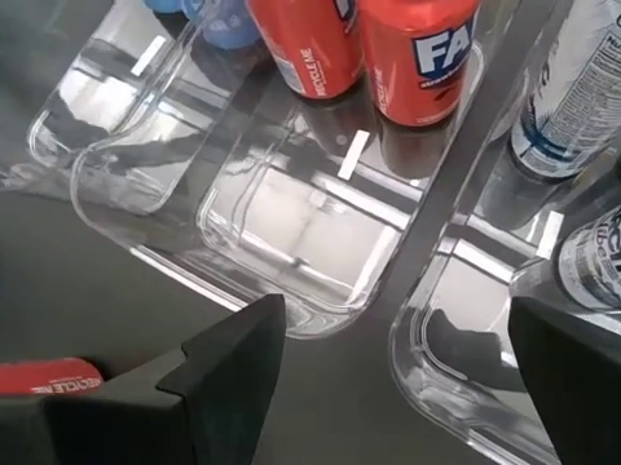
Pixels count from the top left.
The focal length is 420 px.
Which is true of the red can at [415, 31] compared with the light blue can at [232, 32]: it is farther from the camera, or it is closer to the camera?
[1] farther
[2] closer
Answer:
[2]
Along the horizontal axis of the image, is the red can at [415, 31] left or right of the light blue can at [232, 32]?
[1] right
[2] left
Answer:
[1]
